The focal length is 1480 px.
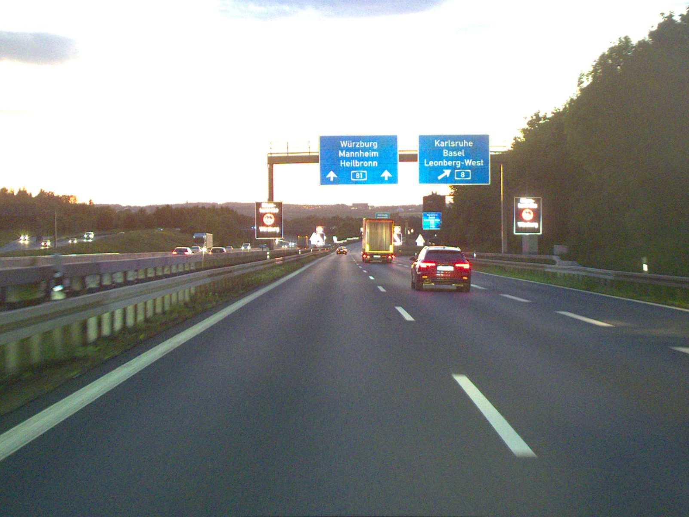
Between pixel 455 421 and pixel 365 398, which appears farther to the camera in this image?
pixel 365 398

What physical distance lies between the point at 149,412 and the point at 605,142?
198 feet

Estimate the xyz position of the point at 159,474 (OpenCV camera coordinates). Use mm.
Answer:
(-1179, 1363, 9394)

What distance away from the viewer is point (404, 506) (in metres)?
8.49

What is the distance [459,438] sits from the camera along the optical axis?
1118cm

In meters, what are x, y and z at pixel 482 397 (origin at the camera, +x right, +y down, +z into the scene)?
(1.34, 1.34, 14.31)

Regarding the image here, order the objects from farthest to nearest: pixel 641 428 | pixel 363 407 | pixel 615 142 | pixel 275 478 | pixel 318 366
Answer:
1. pixel 615 142
2. pixel 318 366
3. pixel 363 407
4. pixel 641 428
5. pixel 275 478

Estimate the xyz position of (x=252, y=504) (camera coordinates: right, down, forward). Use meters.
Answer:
(-0.52, 1.40, 8.44)

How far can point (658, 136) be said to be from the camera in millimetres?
71682

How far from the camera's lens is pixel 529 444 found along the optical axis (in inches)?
433

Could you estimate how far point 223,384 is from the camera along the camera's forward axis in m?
15.3

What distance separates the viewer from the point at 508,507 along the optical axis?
27.5 ft

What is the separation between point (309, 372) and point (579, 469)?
7394 mm

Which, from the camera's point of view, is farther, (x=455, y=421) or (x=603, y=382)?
(x=603, y=382)

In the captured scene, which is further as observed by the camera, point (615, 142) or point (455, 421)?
point (615, 142)

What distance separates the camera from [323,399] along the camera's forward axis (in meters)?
14.0

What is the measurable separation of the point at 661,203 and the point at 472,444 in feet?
206

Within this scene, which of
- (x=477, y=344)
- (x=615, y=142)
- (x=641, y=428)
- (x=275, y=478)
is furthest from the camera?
(x=615, y=142)

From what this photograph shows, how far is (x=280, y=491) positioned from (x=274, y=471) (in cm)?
69

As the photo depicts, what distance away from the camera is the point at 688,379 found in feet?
54.3

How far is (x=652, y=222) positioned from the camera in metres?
71.6

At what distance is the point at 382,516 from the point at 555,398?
253 inches

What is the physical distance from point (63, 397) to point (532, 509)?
6502mm
